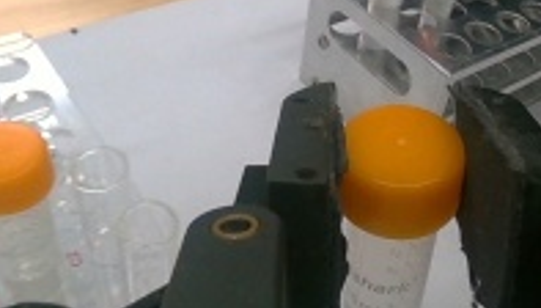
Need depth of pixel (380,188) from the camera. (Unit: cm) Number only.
9.3

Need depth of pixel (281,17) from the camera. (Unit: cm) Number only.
41.3

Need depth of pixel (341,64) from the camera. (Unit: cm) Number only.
32.3

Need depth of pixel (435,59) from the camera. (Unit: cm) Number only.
26.7

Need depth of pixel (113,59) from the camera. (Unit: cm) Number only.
36.4

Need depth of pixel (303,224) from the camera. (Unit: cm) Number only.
7.6

